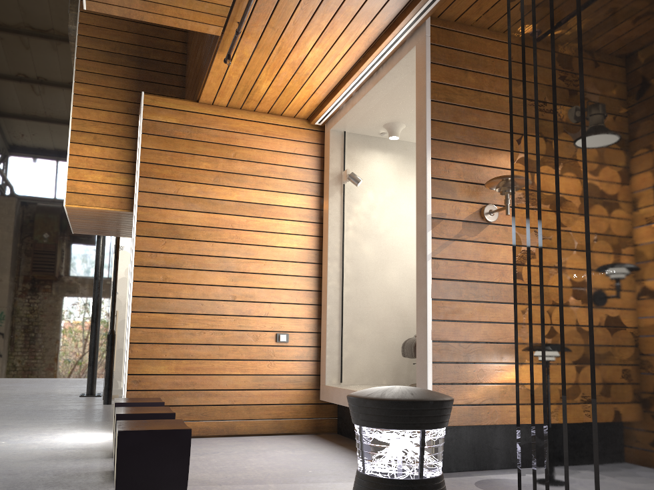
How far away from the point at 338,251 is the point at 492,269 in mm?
1946

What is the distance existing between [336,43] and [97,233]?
4530 mm

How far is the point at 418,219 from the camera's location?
397cm

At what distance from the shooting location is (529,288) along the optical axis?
1.30 meters

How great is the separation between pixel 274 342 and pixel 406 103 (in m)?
2.45

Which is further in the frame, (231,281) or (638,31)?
(231,281)

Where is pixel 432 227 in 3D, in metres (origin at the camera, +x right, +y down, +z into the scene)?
(0.68, -0.11, 3.87)

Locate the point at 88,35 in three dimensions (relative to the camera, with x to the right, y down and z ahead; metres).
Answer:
(-2.58, -2.26, 6.51)

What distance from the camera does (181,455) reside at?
9.22ft

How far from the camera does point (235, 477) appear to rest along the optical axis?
3.55 meters

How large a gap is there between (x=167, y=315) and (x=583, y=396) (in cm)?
444

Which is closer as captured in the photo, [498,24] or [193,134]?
[498,24]

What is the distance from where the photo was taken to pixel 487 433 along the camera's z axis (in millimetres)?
3963

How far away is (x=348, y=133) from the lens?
19.3 feet

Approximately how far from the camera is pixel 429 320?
3.75m

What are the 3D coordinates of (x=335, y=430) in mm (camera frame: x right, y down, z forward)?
(79, 1760, 5527)

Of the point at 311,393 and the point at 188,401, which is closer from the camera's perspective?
the point at 188,401

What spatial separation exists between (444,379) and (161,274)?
2729 millimetres

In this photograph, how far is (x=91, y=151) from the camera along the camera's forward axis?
6.32 metres

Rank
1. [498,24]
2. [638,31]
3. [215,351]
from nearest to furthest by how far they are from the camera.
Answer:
1. [638,31]
2. [498,24]
3. [215,351]

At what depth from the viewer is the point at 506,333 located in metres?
3.93

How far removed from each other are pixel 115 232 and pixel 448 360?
5165 millimetres

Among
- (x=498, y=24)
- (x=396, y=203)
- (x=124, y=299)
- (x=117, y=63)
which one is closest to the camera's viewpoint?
(x=498, y=24)
